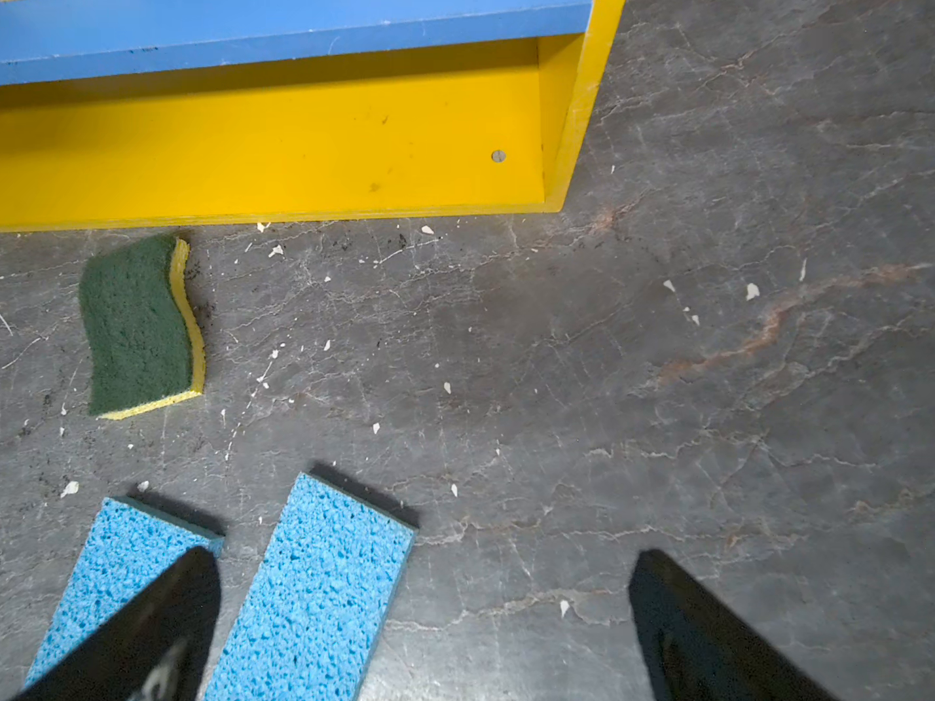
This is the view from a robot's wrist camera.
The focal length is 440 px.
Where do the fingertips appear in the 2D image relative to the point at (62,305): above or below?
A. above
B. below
B
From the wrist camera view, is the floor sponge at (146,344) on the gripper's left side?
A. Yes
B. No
A
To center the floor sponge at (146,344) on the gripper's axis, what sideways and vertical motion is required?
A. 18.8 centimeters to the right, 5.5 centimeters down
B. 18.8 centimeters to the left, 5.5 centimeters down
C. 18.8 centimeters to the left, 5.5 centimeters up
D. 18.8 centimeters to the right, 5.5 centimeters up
B
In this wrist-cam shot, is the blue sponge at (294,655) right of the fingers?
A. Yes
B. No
B
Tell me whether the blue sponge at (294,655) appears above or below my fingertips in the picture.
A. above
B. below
B
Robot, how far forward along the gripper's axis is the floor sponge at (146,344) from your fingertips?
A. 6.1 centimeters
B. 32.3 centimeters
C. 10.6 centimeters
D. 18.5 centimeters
D
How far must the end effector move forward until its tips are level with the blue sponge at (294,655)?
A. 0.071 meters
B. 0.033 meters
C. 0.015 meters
A
